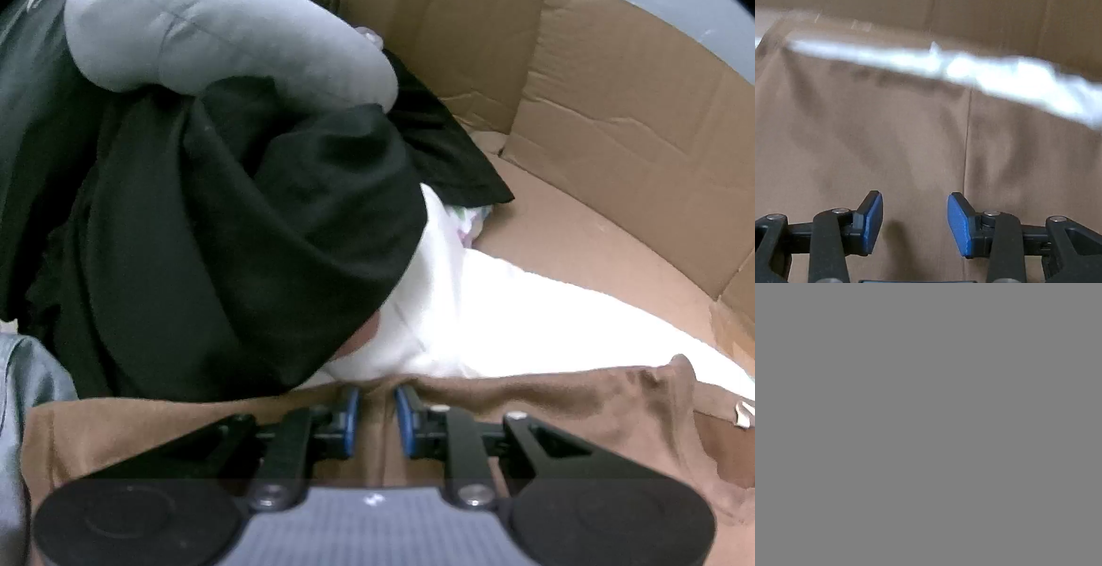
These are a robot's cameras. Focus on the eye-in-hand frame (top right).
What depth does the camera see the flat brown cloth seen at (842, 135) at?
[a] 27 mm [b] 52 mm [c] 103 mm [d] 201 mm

d

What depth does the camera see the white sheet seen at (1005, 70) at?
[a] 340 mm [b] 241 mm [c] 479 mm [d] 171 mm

b

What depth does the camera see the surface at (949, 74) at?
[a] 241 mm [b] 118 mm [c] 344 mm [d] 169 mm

a

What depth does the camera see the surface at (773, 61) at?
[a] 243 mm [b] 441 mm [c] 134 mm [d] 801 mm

a

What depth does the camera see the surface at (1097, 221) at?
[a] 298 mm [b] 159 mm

b

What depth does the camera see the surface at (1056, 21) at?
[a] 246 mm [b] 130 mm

a

